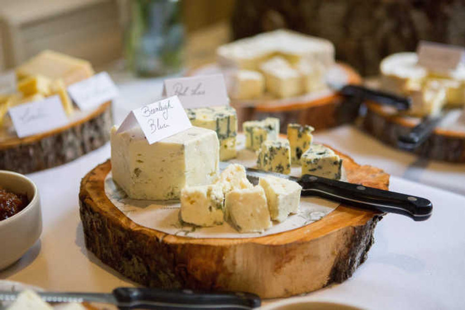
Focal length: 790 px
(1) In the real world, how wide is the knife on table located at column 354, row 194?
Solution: 2.0 centimetres.
